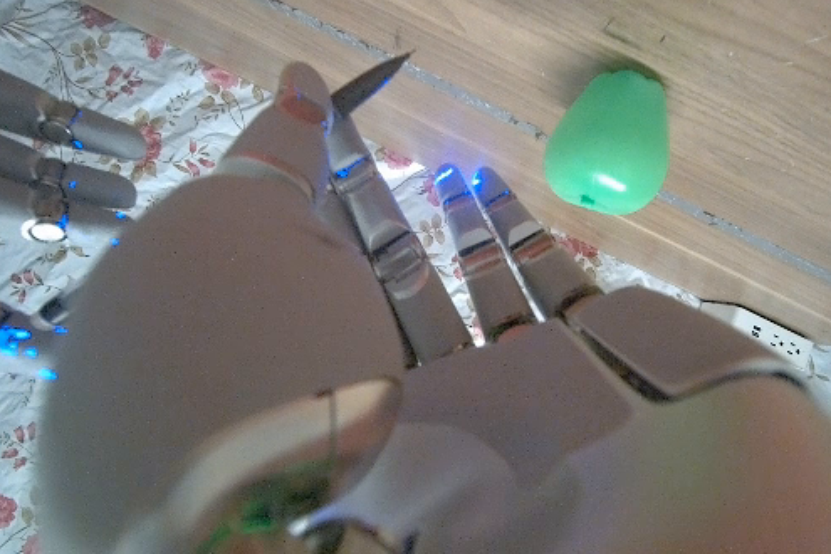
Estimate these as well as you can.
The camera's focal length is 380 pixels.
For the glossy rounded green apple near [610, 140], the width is 0.065 m.
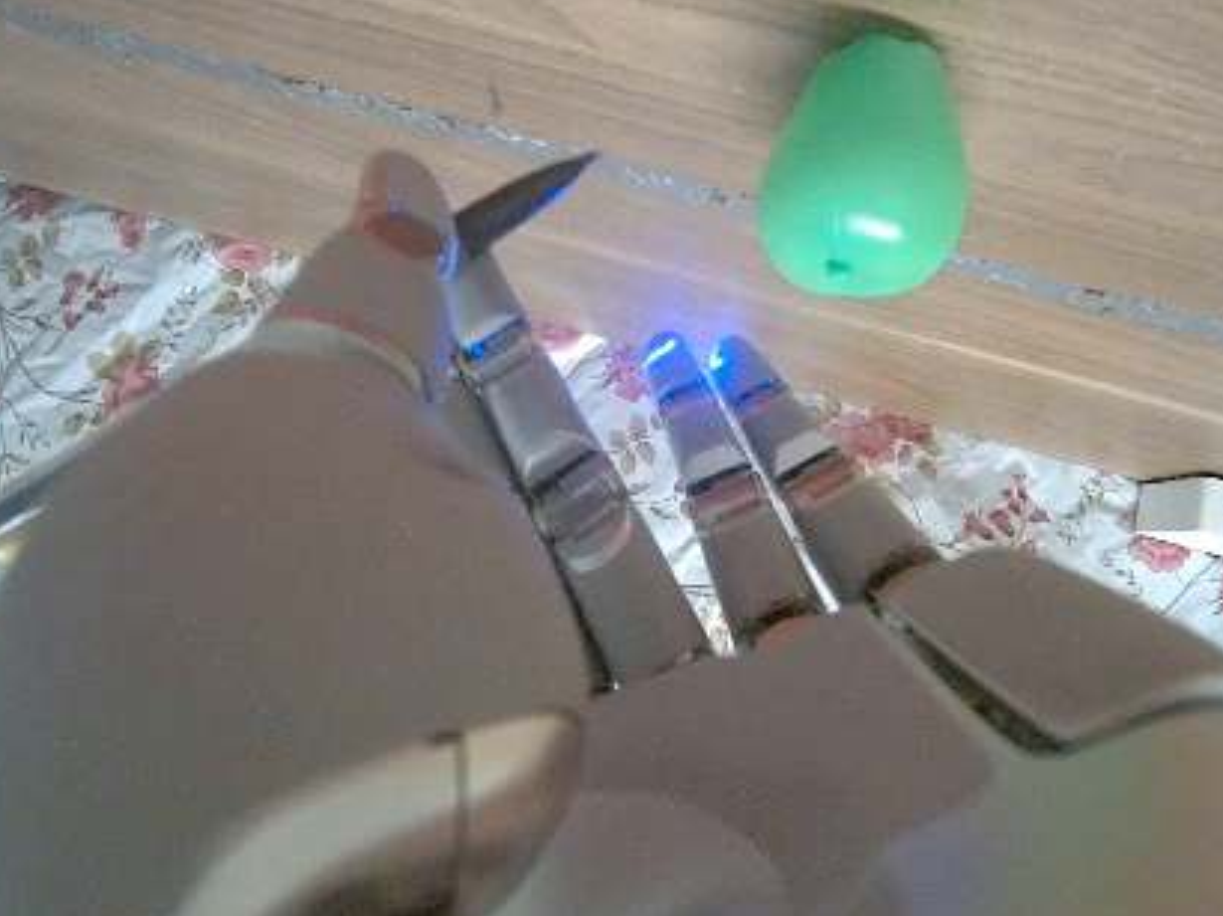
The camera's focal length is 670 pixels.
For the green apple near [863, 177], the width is 0.062 m.
